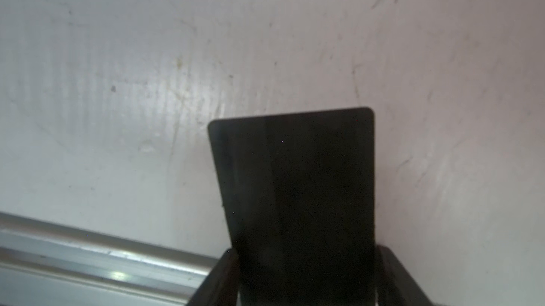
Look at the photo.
Query: If the aluminium rail at (74, 268) stays put and the black credit card at (296, 198) is nudged so they separate, which way is the black credit card at (296, 198) nudged, left or right, as the camera sees it?
Result: right
Query: Always grabbing the leftmost remaining item in view, which of the black credit card at (296, 198) or the aluminium rail at (74, 268) gets picked second?
Result: the black credit card
Query: If the photo is rotated 90 degrees clockwise, which ends up farther left: the aluminium rail at (74, 268) or the black credit card at (296, 198)?
Result: the aluminium rail
